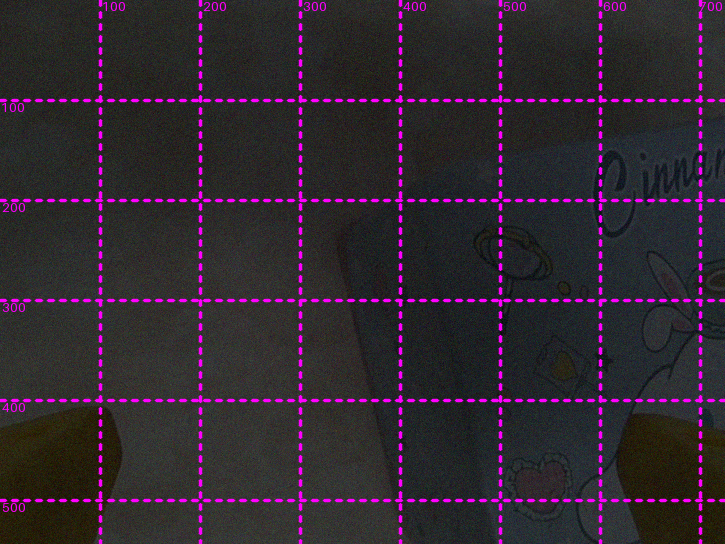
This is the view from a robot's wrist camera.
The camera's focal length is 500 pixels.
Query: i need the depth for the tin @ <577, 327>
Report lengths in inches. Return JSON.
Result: {"result_in": 4.9}
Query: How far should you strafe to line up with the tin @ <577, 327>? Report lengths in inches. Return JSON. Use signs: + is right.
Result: {"right_in": 2.0}
